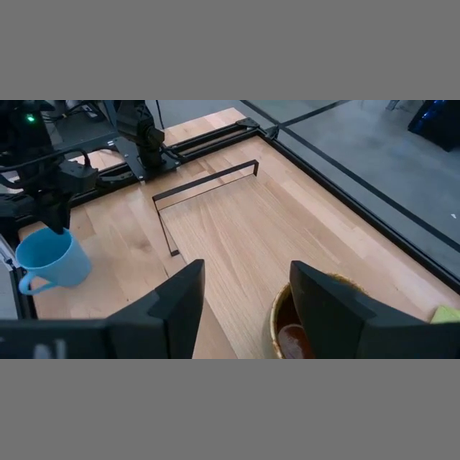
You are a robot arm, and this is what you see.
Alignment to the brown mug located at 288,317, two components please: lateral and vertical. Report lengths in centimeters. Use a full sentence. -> Lining the jaws up with the brown mug located at 288,317 requires a translation of 6.0 centimetres right and 14.0 centimetres down.
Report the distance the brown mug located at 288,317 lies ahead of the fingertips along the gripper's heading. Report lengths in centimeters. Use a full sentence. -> Along where the gripper points, the separation between its tips and the brown mug located at 288,317 is 12.7 centimetres.
